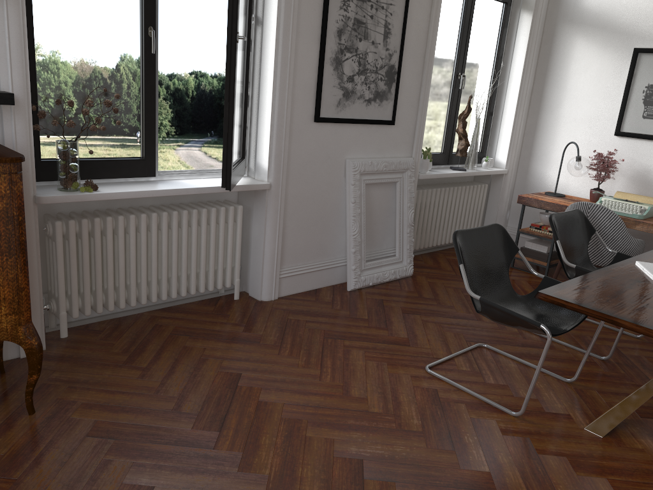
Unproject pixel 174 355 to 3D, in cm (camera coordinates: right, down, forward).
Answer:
(-90, 58, 333)

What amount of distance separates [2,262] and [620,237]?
4.31 metres

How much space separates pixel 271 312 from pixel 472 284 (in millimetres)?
1500

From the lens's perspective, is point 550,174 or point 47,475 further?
point 550,174

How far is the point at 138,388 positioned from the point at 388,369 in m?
1.43

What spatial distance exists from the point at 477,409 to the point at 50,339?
8.25 ft

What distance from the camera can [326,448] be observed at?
8.55ft

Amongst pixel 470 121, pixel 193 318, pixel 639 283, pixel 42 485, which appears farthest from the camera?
pixel 470 121

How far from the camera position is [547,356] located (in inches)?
149

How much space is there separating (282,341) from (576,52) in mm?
4386

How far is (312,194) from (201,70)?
11.8ft

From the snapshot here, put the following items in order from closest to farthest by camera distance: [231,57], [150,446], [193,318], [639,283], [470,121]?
[150,446] → [639,283] → [231,57] → [193,318] → [470,121]

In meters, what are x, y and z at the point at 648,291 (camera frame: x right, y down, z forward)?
(1.62, 0.17, 2.84)

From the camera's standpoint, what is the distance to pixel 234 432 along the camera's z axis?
2661 mm

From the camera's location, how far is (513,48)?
235 inches

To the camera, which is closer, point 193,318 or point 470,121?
point 193,318

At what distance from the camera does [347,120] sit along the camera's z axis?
434cm

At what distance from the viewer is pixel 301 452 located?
8.40ft

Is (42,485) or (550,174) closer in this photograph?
(42,485)

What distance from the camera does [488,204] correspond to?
641 cm

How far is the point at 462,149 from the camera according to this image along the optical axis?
222 inches

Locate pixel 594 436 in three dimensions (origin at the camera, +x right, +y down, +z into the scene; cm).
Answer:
(137, 92, 290)

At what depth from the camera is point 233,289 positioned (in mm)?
4525
